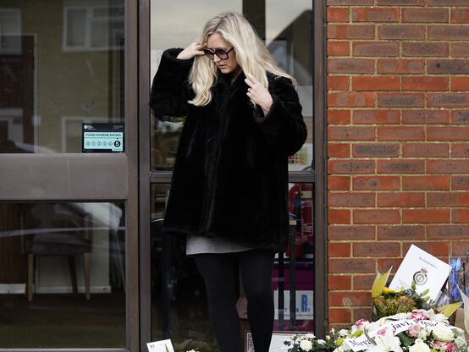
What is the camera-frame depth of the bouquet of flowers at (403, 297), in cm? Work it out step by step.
Opposite edges: (371, 304), (430, 304)
True size across the view ≈ 29.7 cm
Apparent size = 430 − 371 = 59 px
Focal length ≈ 1860 px
Distance from the camera = focal length × true size / apparent size = 1860 × 29.7 / 59 = 936.3 cm
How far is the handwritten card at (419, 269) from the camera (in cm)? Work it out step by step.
Opposite edges: (415, 245), (391, 289)
True size across the view ≈ 26.9 cm
Apparent size = √((415 − 391)² + (289 − 245)²) = 50 px
Distance from the camera = focal length × true size / apparent size = 1860 × 26.9 / 50 = 1000.7 cm
